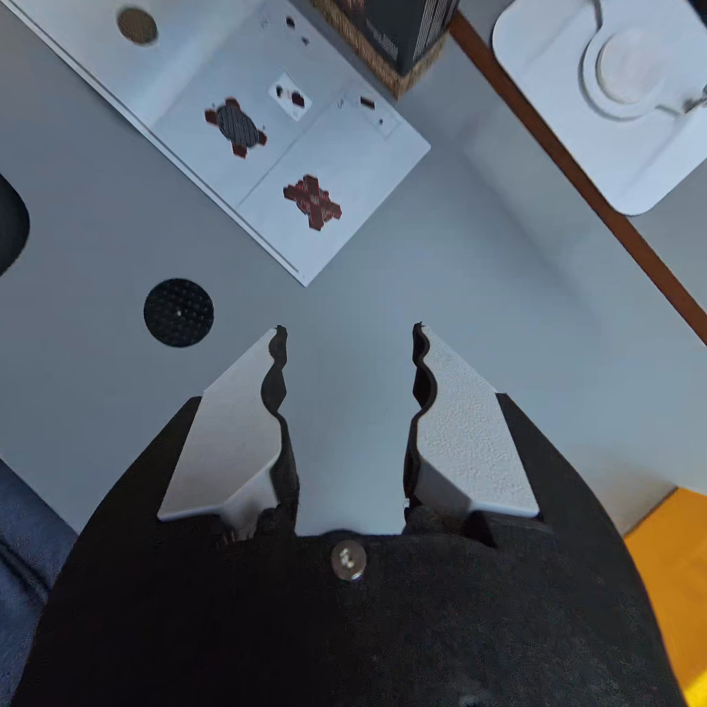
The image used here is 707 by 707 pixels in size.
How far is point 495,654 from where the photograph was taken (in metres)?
0.041

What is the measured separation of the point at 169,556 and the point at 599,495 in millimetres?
395

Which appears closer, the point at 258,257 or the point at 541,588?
the point at 541,588

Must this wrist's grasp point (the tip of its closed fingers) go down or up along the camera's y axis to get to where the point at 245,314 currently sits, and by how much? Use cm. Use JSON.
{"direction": "up", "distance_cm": 2.5}

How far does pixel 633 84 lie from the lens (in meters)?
0.273

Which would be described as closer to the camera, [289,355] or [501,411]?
[501,411]

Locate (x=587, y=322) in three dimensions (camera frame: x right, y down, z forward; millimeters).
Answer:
(234, -31, 297)

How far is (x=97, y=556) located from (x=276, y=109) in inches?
13.47

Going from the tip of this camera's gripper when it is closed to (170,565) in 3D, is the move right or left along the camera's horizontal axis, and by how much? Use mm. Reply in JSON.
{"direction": "left", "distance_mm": 31}

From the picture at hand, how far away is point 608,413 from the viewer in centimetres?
30.1

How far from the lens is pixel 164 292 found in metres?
0.281

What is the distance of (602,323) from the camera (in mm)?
297

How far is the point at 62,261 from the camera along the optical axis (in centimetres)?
27.6

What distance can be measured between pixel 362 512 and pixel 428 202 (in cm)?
31.0

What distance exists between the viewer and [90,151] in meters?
0.271

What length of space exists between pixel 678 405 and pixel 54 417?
0.619 meters

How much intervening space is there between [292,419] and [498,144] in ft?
1.087

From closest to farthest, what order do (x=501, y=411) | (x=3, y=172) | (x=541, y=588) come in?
(x=541, y=588), (x=501, y=411), (x=3, y=172)

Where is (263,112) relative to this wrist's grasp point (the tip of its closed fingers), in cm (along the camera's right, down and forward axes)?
(-8.1, -20.9, 12.0)

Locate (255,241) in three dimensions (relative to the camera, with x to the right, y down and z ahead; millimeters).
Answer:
(-93, -107, 281)

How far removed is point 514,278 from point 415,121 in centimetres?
17.7

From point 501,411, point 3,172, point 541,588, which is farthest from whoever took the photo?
point 3,172

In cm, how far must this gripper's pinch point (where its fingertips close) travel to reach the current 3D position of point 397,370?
15.0

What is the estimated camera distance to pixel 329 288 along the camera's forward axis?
0.287 metres

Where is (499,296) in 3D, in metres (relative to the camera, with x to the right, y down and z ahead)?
(0.144, -0.056, 0.292)

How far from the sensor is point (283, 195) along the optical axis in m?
0.279

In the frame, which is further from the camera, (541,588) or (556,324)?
(556,324)
